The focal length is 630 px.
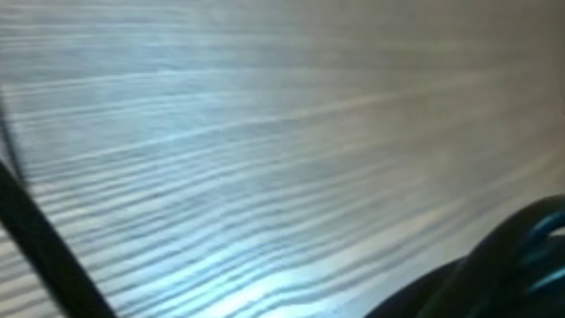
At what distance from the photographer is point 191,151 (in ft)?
1.159

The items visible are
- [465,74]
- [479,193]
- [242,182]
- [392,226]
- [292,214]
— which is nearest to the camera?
[242,182]

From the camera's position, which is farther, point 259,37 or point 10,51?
point 259,37

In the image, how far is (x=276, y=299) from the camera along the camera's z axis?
1.349ft

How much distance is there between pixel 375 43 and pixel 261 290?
19.9 cm

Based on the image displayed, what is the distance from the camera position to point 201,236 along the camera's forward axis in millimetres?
361

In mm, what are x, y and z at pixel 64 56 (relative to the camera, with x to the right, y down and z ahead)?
(-102, -47, 297)

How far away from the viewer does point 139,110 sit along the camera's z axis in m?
0.327

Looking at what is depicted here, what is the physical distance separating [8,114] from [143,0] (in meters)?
0.092

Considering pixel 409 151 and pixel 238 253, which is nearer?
pixel 238 253

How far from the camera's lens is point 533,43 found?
0.659 m

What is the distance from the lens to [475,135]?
0.587 metres

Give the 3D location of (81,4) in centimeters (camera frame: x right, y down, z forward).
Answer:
(-9.4, -7.2, 30.2)

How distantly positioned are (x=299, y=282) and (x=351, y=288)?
0.061 metres

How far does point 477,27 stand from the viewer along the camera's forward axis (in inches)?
22.57

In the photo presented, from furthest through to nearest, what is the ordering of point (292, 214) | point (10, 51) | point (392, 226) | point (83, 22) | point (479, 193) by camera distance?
1. point (479, 193)
2. point (392, 226)
3. point (292, 214)
4. point (83, 22)
5. point (10, 51)

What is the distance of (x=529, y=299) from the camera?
0.273 feet

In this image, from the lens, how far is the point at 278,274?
0.411m

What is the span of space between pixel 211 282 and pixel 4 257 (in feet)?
0.412

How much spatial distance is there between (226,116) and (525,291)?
0.973 ft

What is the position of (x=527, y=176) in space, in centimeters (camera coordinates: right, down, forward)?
(26.6, 2.0, 67.8)

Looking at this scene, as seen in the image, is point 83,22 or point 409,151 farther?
point 409,151

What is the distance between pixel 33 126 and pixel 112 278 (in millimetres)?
87
